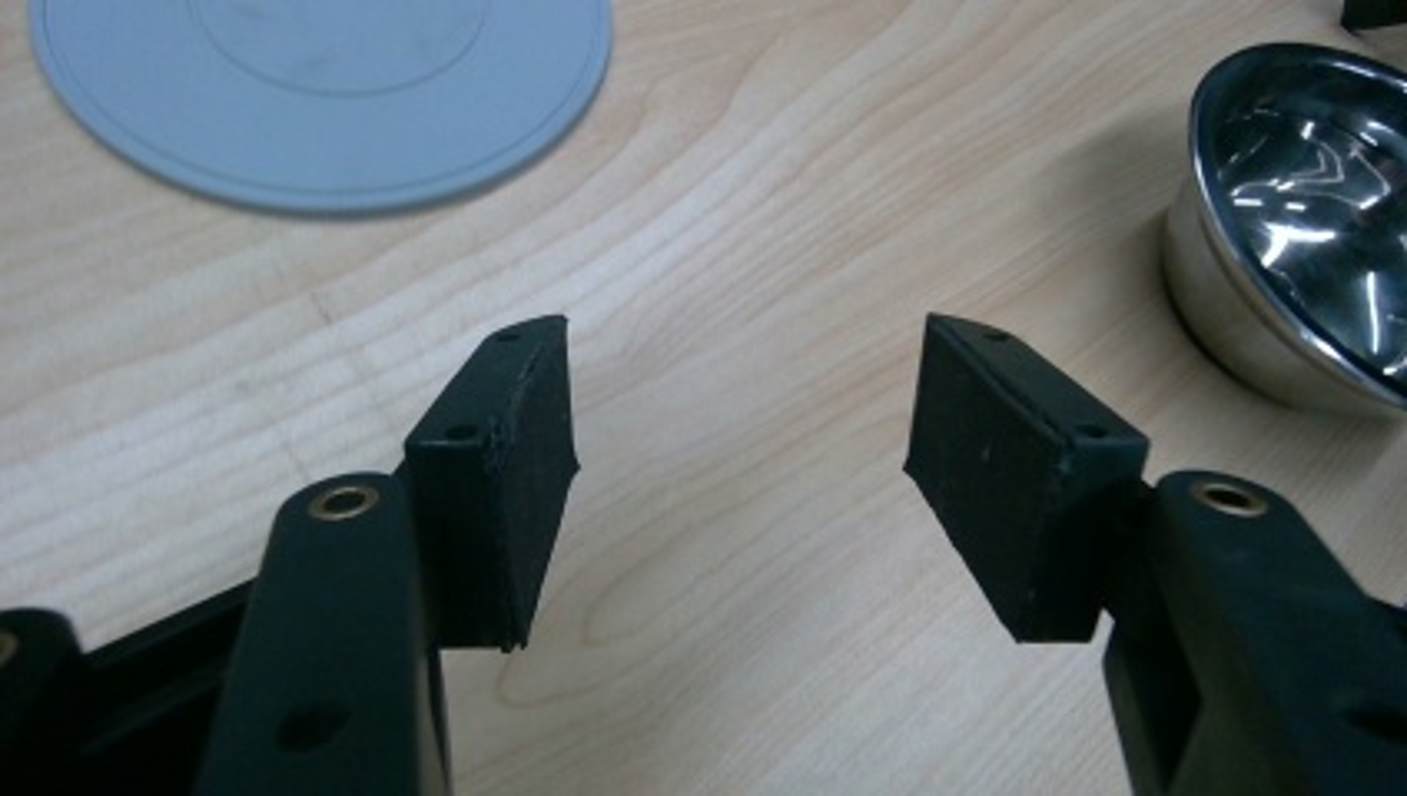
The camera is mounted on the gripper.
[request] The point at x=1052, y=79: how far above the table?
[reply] roughly 0.0 centimetres
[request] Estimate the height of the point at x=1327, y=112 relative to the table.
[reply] roughly 3.4 centimetres
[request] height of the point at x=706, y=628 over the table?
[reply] roughly 0.0 centimetres
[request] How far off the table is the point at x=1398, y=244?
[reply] roughly 2.0 centimetres
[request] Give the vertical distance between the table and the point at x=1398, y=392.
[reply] roughly 4.7 centimetres
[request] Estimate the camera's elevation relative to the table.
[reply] roughly 17.2 centimetres
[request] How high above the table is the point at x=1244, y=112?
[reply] roughly 3.3 centimetres
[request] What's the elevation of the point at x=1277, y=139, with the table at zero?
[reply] roughly 2.5 centimetres
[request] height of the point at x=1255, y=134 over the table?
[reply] roughly 2.6 centimetres
